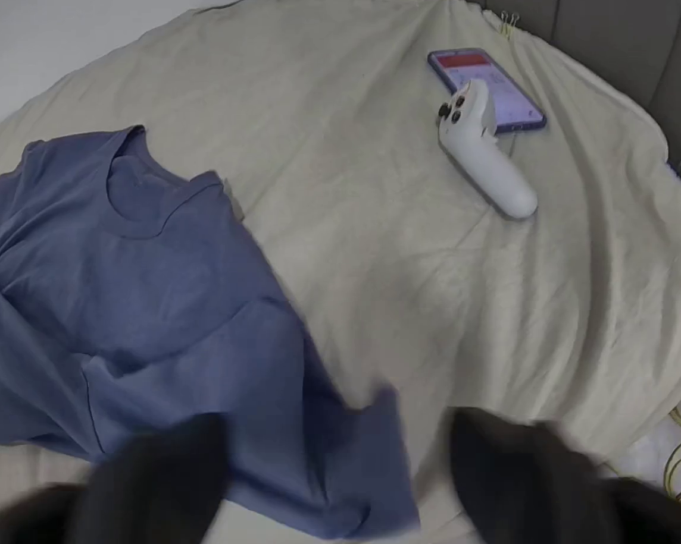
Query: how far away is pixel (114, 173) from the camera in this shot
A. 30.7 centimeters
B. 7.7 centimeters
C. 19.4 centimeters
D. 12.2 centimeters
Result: A
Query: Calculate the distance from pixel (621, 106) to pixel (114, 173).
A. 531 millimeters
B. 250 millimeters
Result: A
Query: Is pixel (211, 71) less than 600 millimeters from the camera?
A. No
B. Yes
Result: B
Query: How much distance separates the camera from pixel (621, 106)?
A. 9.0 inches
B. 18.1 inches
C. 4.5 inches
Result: A
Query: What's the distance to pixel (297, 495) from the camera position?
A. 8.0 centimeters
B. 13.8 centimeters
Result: B
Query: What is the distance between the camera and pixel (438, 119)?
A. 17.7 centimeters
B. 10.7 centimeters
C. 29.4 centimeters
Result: C
